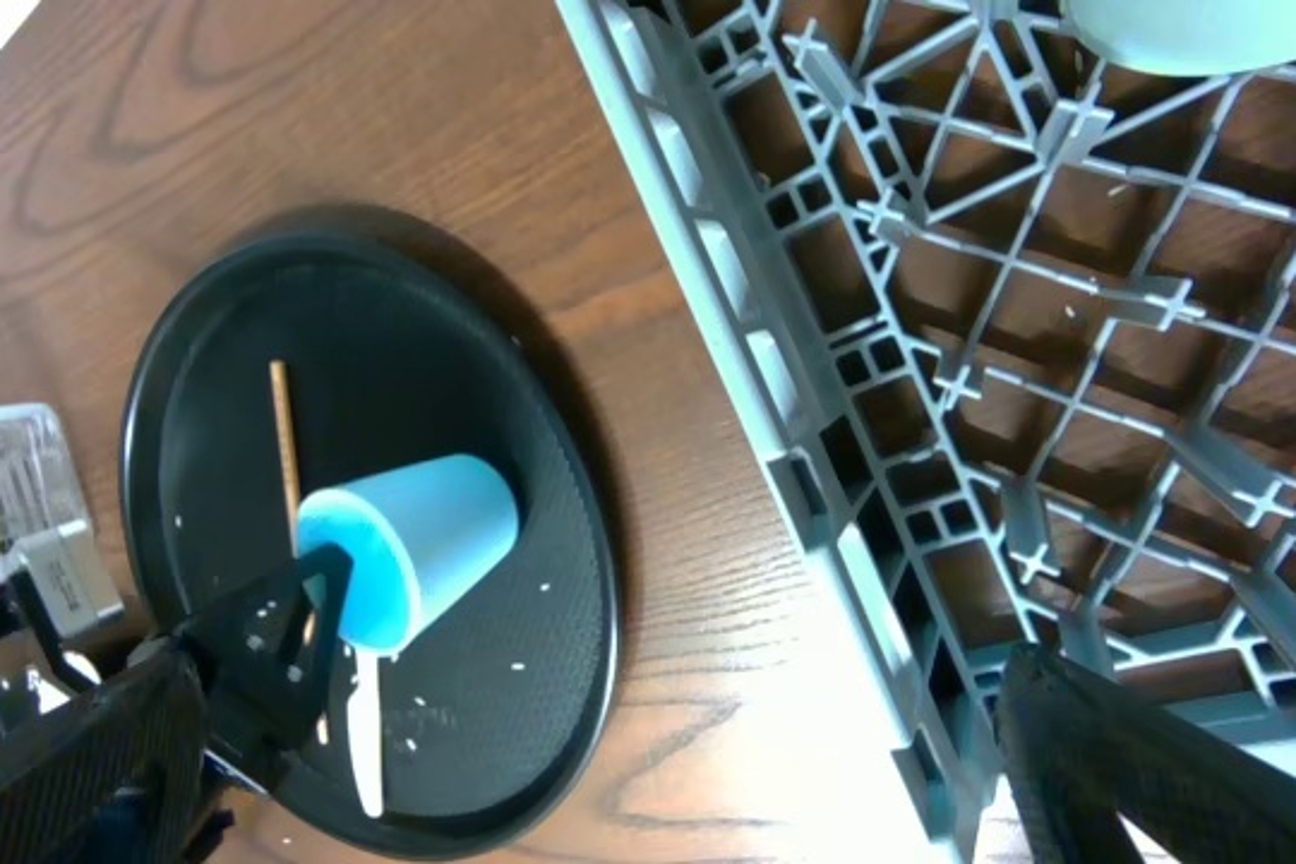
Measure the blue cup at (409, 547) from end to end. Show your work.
True span ~ 8.1 cm
Edge pixels: (352, 574), (513, 499)
Apparent span = sqrt((513 - 352)**2 + (574 - 499)**2) = 178 px
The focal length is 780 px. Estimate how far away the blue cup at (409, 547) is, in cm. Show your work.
Depth = focal length * true span / apparent span = 780 * 8.1 / 178 = 35.5 cm
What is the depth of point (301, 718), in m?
0.314
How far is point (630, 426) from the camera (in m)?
0.364
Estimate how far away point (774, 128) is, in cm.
30.4
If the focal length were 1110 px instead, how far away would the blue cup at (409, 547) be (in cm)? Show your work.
Depth = focal length * true span / apparent span = 1110 * 8.1 / 178 = 50.5 cm
